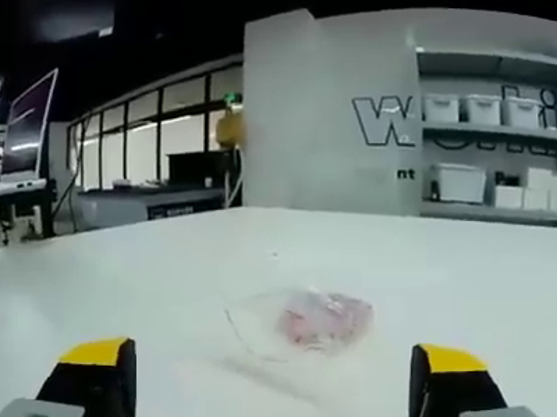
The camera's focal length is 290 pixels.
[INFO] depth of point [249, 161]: 323.3 cm
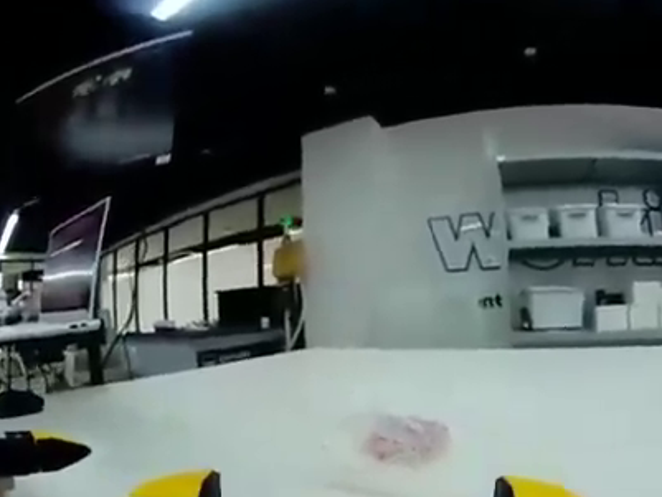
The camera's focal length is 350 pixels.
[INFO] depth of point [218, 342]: 238.5 cm
